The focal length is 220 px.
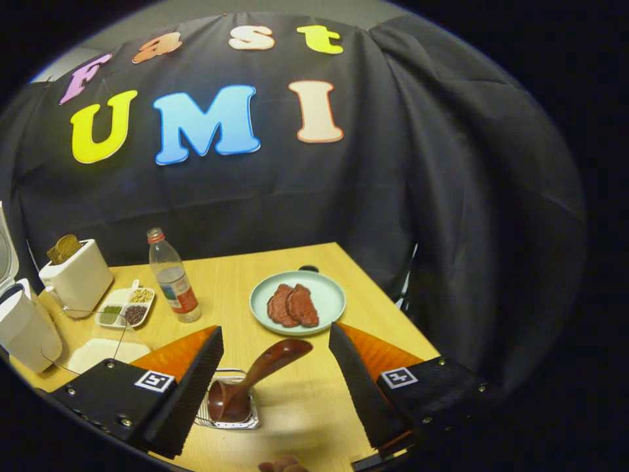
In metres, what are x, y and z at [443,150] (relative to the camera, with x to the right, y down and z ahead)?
(0.506, -0.358, 0.631)

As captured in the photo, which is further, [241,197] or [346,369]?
[241,197]

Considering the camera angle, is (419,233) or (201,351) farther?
(419,233)

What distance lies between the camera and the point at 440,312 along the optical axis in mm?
668

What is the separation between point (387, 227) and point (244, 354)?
0.74 meters

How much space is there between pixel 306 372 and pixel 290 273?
289 mm

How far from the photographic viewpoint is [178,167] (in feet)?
1.85

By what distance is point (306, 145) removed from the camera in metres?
0.70

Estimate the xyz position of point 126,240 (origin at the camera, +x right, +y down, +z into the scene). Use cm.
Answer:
(-69.1, 1.7, 55.8)

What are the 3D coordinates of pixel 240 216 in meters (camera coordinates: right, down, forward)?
(-0.254, -0.079, 0.695)

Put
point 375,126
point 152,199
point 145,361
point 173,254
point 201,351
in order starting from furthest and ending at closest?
point 375,126 → point 152,199 → point 173,254 → point 201,351 → point 145,361

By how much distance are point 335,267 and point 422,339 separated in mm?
338

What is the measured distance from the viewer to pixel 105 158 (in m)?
0.43

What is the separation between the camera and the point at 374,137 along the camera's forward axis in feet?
2.42

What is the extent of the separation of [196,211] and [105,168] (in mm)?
436

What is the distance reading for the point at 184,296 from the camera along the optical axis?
13.70 inches

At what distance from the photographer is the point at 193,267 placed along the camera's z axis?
1.908ft

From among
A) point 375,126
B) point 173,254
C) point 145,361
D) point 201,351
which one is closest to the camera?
point 145,361

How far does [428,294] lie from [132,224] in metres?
1.17

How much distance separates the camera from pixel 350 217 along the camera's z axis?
0.84m

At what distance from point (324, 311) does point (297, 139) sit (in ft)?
2.04

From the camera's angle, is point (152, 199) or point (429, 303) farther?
point (429, 303)

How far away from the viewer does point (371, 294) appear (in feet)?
1.61
